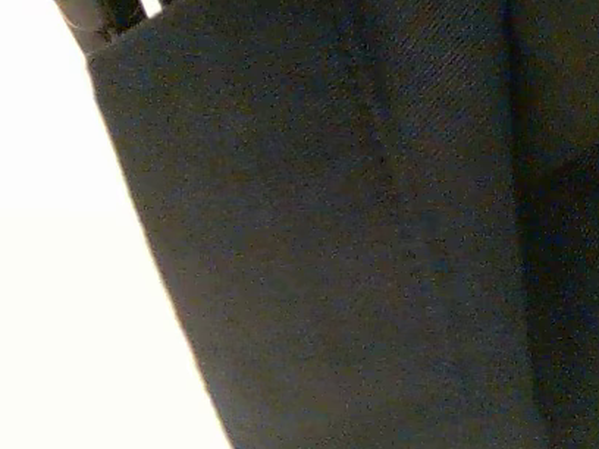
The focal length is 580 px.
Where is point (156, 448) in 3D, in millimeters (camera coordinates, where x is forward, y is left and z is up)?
(536, 128, -201)

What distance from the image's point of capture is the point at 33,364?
1.717 ft

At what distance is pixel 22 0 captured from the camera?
0.541 metres

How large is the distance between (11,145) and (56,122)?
4.3cm

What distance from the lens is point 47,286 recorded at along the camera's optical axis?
1.741 feet

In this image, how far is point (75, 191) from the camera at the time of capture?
1.779 ft

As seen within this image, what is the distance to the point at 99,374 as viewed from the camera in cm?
53.2

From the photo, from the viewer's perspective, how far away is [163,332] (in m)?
0.545

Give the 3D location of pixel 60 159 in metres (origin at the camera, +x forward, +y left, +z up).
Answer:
(0.542, 0.216, 0.060)

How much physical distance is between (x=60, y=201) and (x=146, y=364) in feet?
0.545

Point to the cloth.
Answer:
(439, 292)

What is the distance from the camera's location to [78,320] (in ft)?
1.748

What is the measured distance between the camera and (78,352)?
0.531 m
